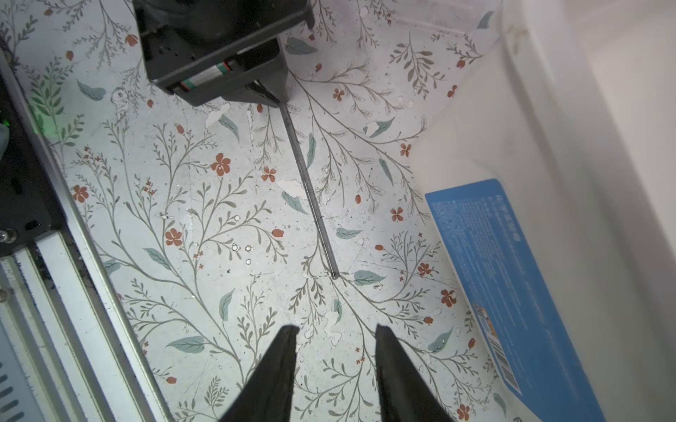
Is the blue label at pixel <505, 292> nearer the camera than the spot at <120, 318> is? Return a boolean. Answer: True
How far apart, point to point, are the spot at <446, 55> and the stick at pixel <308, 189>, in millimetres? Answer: 198 millimetres
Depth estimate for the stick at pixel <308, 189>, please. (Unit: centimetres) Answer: 23.3 centimetres
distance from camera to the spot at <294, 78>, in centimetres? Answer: 23.8 centimetres
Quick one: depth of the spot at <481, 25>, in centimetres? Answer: 25.6 centimetres
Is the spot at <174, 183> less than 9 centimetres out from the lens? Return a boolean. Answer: False
